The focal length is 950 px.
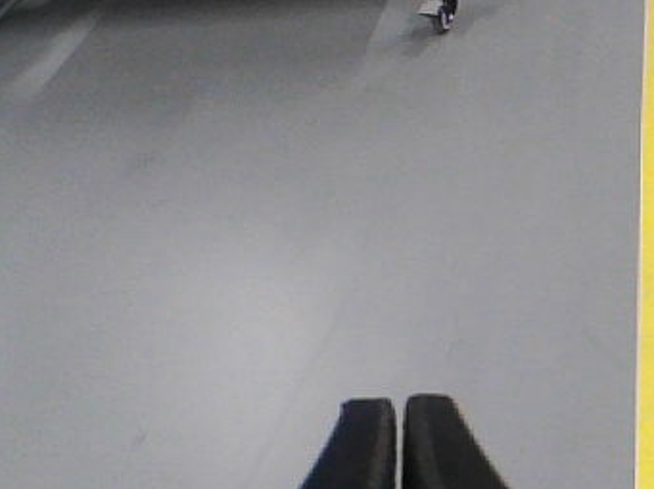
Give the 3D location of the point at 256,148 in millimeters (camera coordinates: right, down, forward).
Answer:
(-150, -205, 2032)

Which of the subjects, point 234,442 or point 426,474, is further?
point 234,442

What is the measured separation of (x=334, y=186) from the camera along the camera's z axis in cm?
186.6

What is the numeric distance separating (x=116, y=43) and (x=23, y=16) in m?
0.444

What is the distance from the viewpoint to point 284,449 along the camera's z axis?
4.644 feet

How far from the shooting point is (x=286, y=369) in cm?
153.4

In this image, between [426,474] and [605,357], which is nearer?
[426,474]

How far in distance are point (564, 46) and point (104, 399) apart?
1.205m

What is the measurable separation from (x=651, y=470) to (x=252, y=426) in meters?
0.587

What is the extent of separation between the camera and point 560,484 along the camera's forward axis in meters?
1.253

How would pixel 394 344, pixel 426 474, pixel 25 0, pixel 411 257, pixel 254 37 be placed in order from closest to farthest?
pixel 426 474 < pixel 394 344 < pixel 411 257 < pixel 254 37 < pixel 25 0

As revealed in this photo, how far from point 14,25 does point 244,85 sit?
93.1cm

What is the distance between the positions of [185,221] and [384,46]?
0.674 m

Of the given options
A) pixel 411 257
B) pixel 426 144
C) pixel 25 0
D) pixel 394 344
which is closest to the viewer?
pixel 394 344

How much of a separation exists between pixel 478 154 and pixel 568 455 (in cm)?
72.0

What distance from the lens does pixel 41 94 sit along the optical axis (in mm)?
2450

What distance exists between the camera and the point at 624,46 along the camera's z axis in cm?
198.5

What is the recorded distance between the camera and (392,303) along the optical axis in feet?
5.199

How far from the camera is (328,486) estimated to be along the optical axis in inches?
4.13

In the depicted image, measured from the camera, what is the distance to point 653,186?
5.378 feet

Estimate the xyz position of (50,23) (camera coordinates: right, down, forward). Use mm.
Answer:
(-780, -628, 2761)

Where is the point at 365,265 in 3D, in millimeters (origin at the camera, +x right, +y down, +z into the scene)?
(68, 37, 1669)

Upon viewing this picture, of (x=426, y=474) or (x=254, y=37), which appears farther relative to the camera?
(x=254, y=37)
